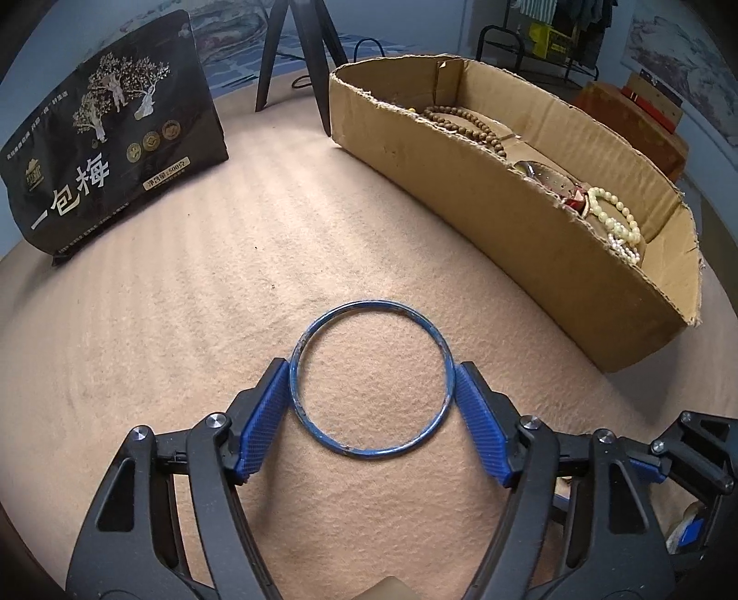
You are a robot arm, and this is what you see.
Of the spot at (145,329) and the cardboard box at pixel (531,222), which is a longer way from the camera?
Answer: the spot at (145,329)
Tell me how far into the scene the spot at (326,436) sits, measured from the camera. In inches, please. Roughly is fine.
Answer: Close to 4 in.
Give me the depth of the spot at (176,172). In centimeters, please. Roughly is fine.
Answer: Approximately 19 cm.
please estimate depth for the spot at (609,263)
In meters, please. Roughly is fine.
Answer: 0.08 m, roughly.
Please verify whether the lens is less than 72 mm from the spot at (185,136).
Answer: No.
